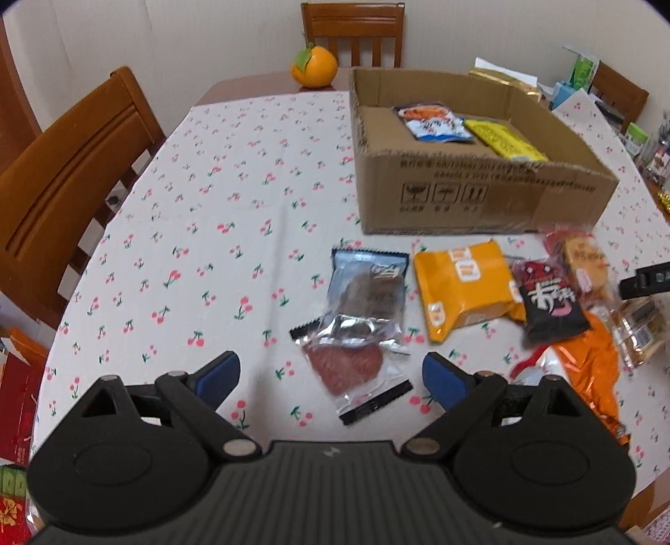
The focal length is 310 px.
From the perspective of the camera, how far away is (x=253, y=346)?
197mm

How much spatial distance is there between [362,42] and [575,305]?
1207 millimetres

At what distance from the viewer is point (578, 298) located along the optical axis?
19.0cm

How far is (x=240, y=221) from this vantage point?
268mm

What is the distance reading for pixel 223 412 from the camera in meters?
0.17

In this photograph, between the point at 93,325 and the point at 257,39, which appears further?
the point at 257,39

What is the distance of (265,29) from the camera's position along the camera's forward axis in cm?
90.0

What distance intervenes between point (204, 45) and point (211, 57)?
0.217 feet

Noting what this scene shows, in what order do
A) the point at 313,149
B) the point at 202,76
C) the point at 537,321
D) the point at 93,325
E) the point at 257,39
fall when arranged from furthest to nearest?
the point at 202,76 → the point at 257,39 → the point at 313,149 → the point at 93,325 → the point at 537,321

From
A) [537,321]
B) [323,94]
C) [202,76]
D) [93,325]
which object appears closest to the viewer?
[537,321]

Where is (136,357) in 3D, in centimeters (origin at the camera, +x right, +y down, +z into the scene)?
(-14.3, 5.6, 19.1)

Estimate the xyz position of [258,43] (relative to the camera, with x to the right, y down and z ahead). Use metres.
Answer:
(-0.291, -0.946, 0.950)

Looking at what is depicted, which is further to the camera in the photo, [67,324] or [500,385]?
[67,324]

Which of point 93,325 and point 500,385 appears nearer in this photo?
point 500,385

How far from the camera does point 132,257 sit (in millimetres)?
250

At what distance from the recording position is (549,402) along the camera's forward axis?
7.4 cm

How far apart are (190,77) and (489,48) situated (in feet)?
4.22

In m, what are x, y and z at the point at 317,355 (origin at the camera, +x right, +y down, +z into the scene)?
(-0.009, 0.045, 0.188)

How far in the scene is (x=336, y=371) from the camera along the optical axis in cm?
18.3

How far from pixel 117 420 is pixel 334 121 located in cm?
40.6

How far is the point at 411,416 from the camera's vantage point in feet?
0.55

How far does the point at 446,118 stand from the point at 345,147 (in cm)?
14.1

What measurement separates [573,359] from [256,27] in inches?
53.25
